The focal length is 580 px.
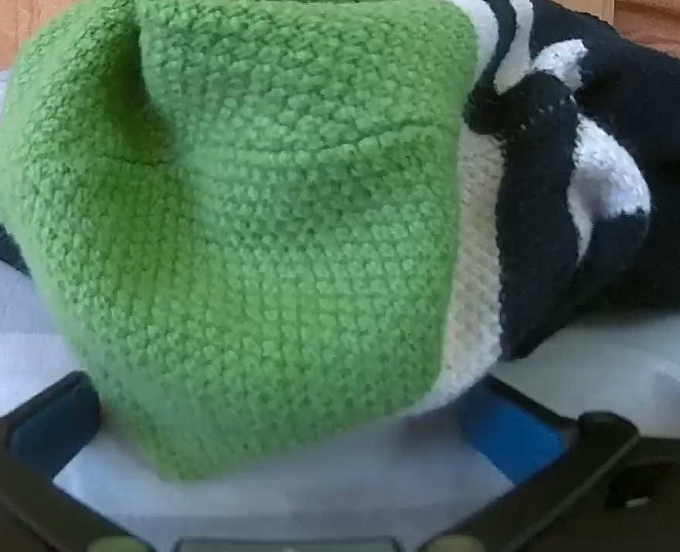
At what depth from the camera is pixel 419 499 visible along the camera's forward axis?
135mm

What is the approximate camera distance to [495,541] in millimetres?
64

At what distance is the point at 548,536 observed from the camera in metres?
0.063

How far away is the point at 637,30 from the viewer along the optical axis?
431 mm

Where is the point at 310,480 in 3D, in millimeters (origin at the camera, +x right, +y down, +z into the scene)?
(-7, 51, 138)

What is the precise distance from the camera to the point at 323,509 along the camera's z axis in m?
0.133

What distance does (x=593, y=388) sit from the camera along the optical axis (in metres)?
0.165

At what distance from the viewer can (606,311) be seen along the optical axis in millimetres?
188

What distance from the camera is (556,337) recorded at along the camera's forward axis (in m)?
0.180

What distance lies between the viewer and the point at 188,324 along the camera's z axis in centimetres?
9.8
